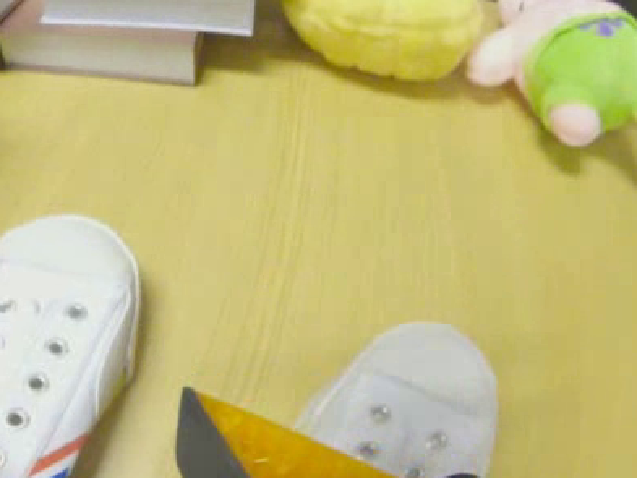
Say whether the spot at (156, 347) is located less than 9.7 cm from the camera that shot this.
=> No.
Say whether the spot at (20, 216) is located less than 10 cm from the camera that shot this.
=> No.
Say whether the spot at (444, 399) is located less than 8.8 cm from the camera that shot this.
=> No.
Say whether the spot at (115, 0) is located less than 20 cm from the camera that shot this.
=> No.
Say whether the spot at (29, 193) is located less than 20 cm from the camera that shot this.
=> No.
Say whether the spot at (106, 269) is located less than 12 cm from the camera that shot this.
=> No.
